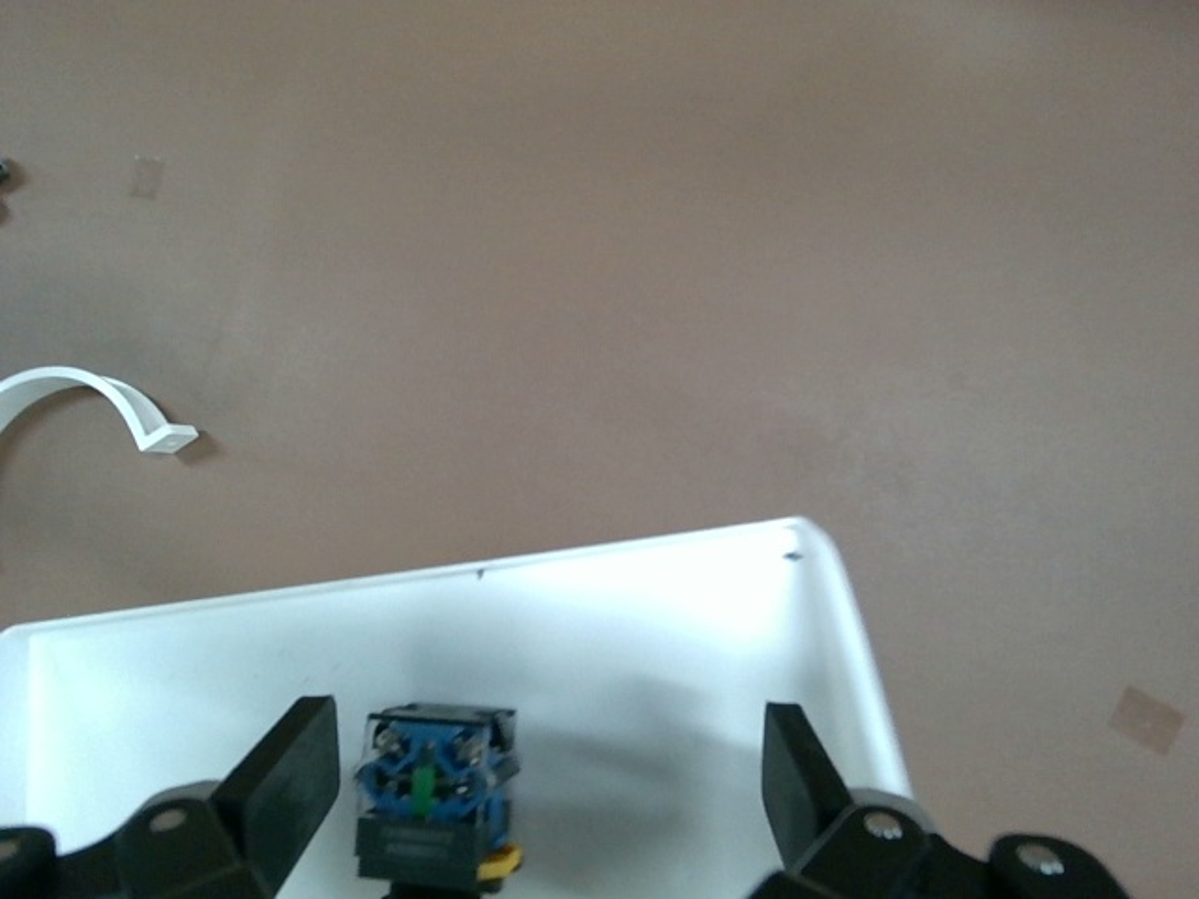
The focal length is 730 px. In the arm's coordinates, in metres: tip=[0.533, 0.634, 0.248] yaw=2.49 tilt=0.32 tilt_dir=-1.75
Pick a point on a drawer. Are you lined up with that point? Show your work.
Drawer: pixel (656, 635)
Where the gripper would land: (589, 686)
Gap right in the image: about 0.020 m
Gap up in the image: about 0.015 m
Image right, in the arm's axes = (cos(yaw), sin(yaw)) = (cos(2.49), sin(2.49)) = (-0.795, 0.606)
Image up, in the arm's axes = (-sin(yaw), cos(yaw)) = (-0.606, -0.795)
Move = gap right * image right + gap up * image up = 0.020 * (-0.795, 0.606) + 0.015 * (-0.606, -0.795) = (-0.025, 0.000) m
Goal = tip + move = (0.533, 0.634) + (-0.025, 0.000) = (0.508, 0.634) m
Length of the move = sqrt((-0.025)^2 + 0.000^2) = 0.025 m
Lined up (within 0.02 m)? 0.025 >= 0.02, so no
